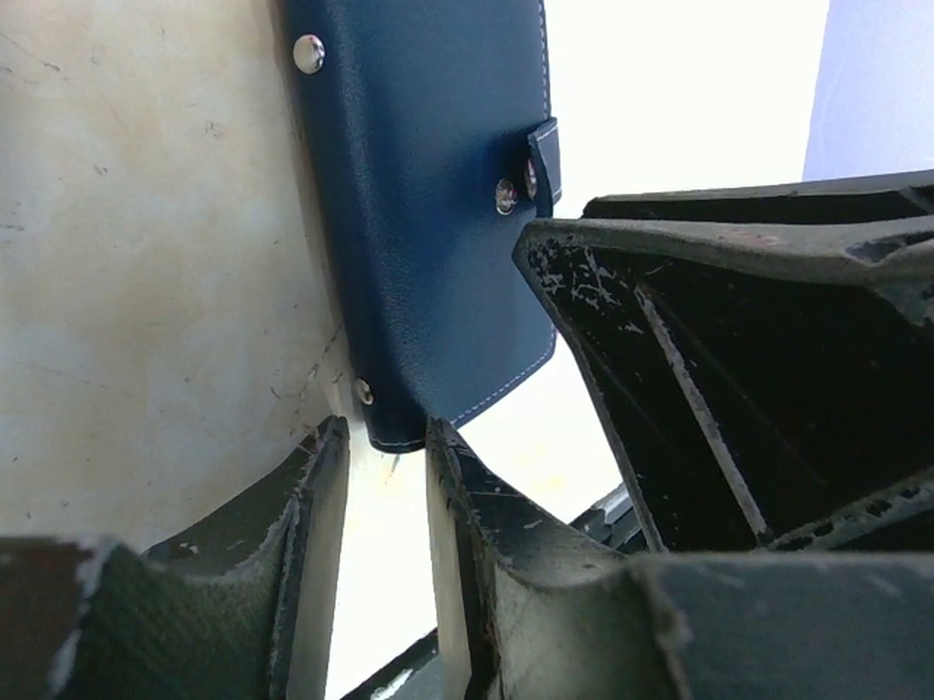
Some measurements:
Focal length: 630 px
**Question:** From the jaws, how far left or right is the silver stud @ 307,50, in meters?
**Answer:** Left 0.014 m.

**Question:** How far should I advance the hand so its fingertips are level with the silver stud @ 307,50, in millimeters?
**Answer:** 38 mm.

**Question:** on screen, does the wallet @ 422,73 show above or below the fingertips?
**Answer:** Above.

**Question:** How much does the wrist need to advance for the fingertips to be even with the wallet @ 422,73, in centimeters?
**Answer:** 4.9 cm.

